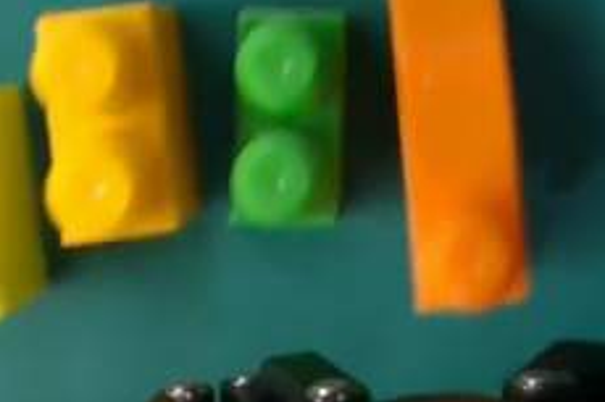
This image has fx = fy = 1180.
Whats the length of the green block
Use centimetres. Digits only.
Answer: 6.1
How wide does the hand have to open to take the green block? Use centimetres. Digits only.
Answer: 3.0
From the camera, how far is the green block? Use centimetres. Digits only.
Answer: 33.1
The orange brick at (443,1) is how far from the camera? Use centimetres. Digits only.
Answer: 34.4
